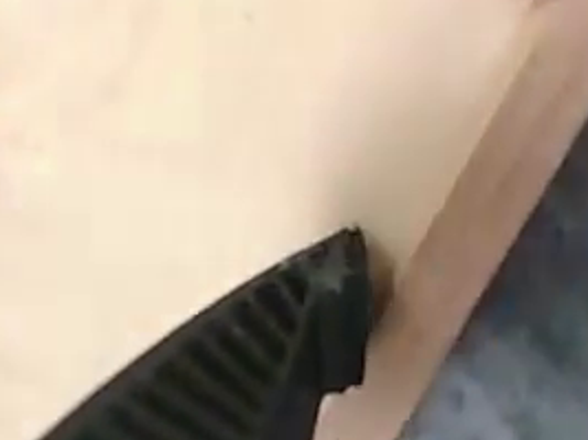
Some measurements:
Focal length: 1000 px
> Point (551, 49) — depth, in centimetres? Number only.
10.6
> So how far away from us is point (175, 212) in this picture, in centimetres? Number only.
12.8
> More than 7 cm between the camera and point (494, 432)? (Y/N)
Y
